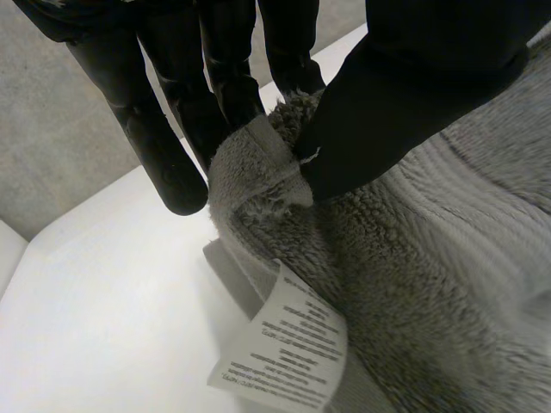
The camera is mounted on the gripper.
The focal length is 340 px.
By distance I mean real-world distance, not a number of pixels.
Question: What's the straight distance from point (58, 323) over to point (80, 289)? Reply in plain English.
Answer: 4.2 centimetres

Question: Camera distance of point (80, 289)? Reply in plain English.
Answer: Approximately 37.1 centimetres.

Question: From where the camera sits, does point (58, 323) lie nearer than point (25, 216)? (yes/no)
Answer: yes

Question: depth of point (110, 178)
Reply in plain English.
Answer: Its depth is about 62.8 centimetres.

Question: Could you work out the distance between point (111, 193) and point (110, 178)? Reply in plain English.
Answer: approx 5.3 centimetres

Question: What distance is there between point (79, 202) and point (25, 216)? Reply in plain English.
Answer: Approximately 9.1 centimetres.

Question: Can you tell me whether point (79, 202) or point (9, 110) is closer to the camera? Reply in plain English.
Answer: Point (9, 110) is closest.

